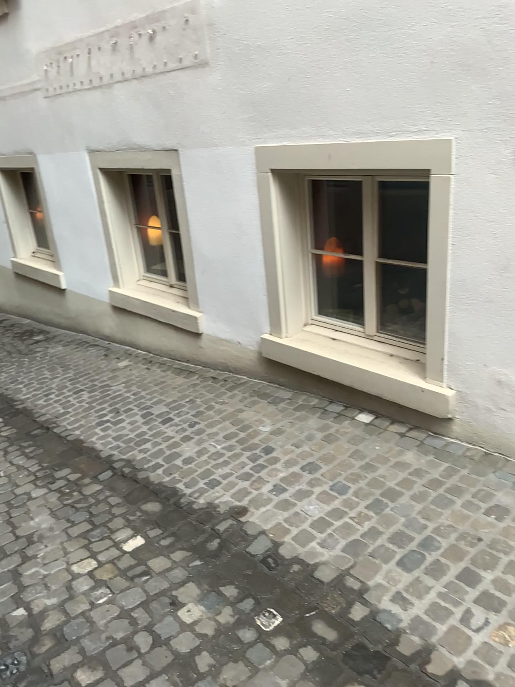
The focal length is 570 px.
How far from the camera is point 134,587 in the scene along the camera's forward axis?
7.19ft

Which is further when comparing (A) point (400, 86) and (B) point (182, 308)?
(B) point (182, 308)

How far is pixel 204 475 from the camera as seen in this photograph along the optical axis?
2932 millimetres

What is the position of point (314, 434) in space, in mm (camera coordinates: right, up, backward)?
(315, -540, -3137)

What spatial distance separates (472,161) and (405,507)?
1489mm

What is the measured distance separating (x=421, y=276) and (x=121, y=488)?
2099mm

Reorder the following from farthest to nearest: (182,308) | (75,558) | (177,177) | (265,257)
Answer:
(182,308) > (177,177) > (265,257) > (75,558)

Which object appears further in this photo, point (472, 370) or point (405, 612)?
point (472, 370)

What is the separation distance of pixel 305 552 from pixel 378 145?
1852 mm

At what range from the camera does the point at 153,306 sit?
492 centimetres

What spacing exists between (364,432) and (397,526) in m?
0.76

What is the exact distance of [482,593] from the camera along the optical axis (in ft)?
6.52

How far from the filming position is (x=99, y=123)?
186 inches

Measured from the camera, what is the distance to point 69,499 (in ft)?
9.50

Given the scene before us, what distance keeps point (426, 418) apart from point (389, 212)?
1266 millimetres

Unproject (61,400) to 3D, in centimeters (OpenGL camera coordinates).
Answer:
(-147, -48, -432)

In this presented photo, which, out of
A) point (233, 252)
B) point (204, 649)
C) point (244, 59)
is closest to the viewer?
point (204, 649)

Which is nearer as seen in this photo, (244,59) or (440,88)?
(440,88)

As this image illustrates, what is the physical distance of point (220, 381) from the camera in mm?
4109

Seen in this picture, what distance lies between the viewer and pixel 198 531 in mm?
2490

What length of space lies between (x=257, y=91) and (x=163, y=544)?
242cm

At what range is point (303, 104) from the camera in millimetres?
2994

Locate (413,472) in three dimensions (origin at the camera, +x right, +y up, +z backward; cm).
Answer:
(73, -64, -268)
